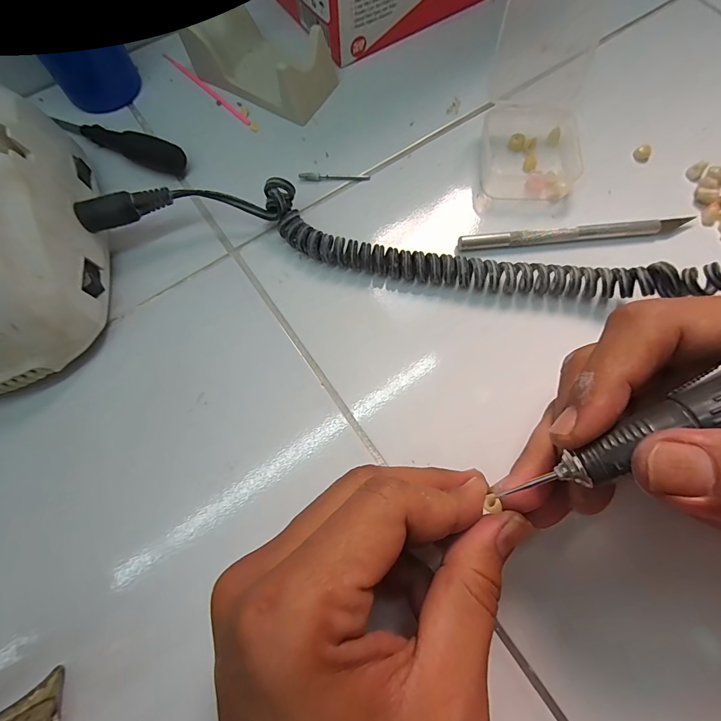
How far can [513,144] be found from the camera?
243mm

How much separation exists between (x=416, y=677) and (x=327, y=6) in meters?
0.345

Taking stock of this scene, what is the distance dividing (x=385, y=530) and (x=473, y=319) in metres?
0.135

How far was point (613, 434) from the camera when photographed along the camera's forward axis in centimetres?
12.3

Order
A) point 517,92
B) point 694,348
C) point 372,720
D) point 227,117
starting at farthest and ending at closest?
point 227,117, point 517,92, point 694,348, point 372,720

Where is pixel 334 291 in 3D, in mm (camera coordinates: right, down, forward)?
(-15, -40, 219)

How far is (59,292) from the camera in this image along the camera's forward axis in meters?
0.176

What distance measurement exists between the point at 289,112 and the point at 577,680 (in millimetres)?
339

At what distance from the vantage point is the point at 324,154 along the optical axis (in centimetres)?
24.7

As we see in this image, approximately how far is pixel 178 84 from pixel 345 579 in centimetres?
32.4

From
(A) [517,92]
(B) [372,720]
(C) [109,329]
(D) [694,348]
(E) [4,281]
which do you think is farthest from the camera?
(A) [517,92]

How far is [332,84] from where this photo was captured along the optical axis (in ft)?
0.850

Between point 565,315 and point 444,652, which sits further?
point 565,315

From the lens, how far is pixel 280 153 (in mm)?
248

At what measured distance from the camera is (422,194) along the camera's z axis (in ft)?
0.795

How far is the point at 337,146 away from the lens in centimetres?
24.9

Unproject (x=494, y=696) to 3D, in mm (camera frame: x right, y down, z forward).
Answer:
(56, 140, 159)

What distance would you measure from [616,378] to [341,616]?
10.9 cm

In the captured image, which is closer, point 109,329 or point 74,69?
point 109,329

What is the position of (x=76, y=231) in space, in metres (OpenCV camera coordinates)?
(-0.143, -0.065, 0.192)

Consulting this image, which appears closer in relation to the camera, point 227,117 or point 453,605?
point 453,605

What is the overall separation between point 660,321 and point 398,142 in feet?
0.641

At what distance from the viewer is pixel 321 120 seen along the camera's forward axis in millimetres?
255
